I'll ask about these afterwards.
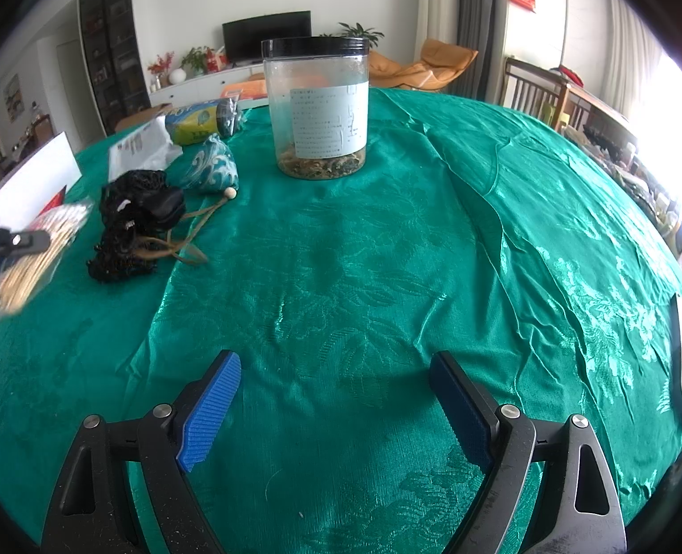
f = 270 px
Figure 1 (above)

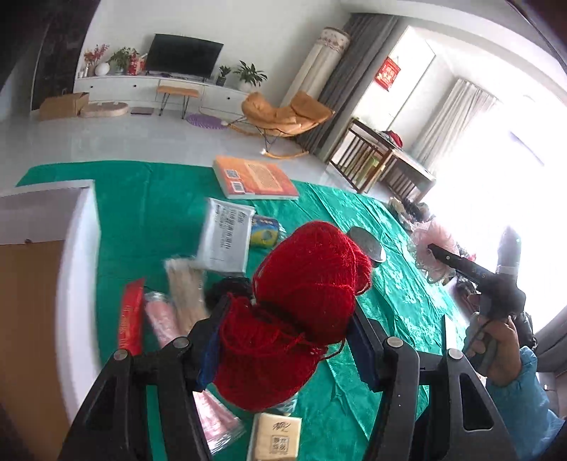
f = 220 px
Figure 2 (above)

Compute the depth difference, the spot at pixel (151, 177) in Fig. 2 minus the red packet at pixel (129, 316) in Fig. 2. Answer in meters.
0.20
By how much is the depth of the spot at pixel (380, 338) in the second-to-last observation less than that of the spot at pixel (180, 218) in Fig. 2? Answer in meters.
0.24
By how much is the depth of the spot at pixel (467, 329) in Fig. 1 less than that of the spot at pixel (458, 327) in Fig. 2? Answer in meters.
0.43
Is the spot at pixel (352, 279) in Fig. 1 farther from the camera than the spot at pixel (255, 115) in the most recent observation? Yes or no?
No
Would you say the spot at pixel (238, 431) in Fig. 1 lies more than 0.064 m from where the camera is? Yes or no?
Yes
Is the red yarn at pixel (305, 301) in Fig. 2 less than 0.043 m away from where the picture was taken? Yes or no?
No
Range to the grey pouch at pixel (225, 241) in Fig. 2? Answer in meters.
0.31
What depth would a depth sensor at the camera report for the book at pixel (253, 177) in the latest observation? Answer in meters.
0.52
